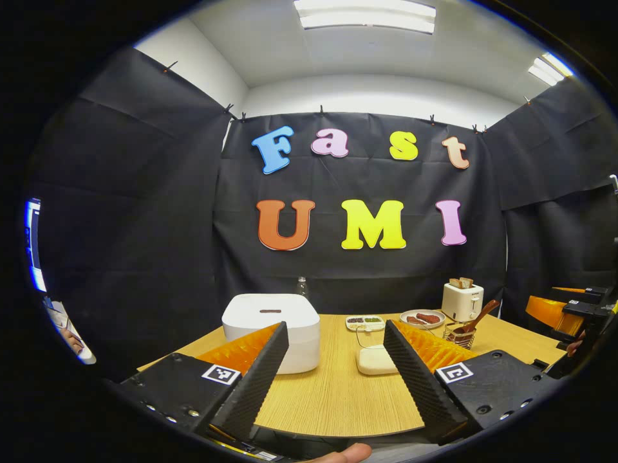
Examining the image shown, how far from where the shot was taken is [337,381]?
0.358m

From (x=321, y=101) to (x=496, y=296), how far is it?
2312 millimetres

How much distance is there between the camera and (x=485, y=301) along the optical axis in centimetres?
84.9

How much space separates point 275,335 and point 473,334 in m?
0.579

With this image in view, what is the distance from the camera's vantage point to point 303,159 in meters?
1.137

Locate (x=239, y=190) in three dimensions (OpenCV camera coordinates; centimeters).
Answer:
(-41.5, -26.7, 113.3)

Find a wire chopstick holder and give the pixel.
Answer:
(461, 335)

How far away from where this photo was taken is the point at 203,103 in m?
0.865

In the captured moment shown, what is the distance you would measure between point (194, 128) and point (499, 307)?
2.260m

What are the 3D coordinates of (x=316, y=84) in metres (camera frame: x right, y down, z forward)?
(-0.009, -1.771, 1.651)

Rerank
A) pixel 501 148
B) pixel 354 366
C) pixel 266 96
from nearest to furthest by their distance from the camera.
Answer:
pixel 354 366
pixel 501 148
pixel 266 96

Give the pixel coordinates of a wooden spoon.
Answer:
(483, 312)

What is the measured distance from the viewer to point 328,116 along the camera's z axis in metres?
1.153

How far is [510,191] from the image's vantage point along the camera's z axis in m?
0.794

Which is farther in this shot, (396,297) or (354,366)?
(396,297)

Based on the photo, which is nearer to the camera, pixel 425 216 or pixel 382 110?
pixel 425 216

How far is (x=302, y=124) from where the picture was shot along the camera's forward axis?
1167 millimetres

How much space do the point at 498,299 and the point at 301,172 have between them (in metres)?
1.570

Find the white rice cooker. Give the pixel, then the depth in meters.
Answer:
(296, 338), 0.382 meters

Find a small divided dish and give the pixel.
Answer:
[365,321]

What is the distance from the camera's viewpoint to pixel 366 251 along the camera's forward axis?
3.341 ft
